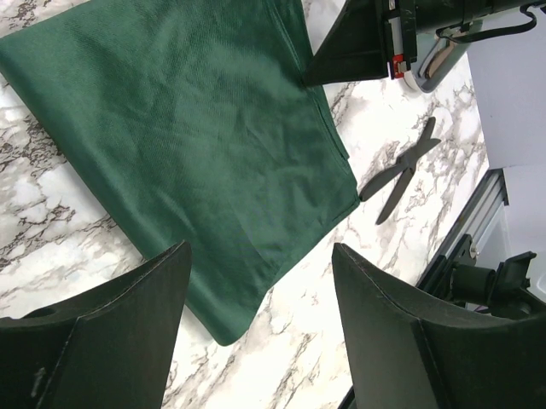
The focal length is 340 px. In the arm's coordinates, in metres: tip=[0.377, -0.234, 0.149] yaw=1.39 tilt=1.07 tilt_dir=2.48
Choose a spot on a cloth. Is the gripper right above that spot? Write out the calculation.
Cloth: pixel (175, 102)
Where the gripper would land: (157, 236)
Error right in the image ≈ 0.012 m
Error up in the image ≈ 0.101 m
Image right, in the arm's axes = (cos(yaw), sin(yaw)) = (cos(1.39), sin(1.39)) = (0.180, 0.984)
Image up, in the arm's axes = (-sin(yaw), cos(yaw)) = (-0.984, 0.180)
Move = error right * image right + error up * image up = 0.012 * (0.180, 0.984) + 0.101 * (-0.984, 0.180) = (-0.097, 0.030) m
Goal = tip + move = (0.377, -0.234) + (-0.097, 0.030) = (0.280, -0.204) m
Distance to move = sqrt((-0.097)^2 + 0.030^2) = 0.102 m
Lined up (within 0.02 m)? 0.102 >= 0.02, so no
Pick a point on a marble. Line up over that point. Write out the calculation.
Marble: pixel (63, 247)
Where the gripper would land: (157, 236)
Error right in the image ≈ -0.059 m
Error up in the image ≈ -0.005 m
Image right, in the arm's axes = (cos(yaw), sin(yaw)) = (cos(1.39), sin(1.39)) = (0.180, 0.984)
Image up, in the arm's axes = (-sin(yaw), cos(yaw)) = (-0.984, 0.180)
Move = error right * image right + error up * image up = -0.059 * (0.180, 0.984) + (-0.005) * (-0.984, 0.180) = (-0.006, -0.059) m
Goal = tip + move = (0.377, -0.234) + (-0.006, -0.059) = (0.371, -0.293) m
Distance to move = sqrt((-0.006)^2 + (-0.059)^2) = 0.059 m
Lined up before the move (within 0.02 m)? 0.059 >= 0.02, so no
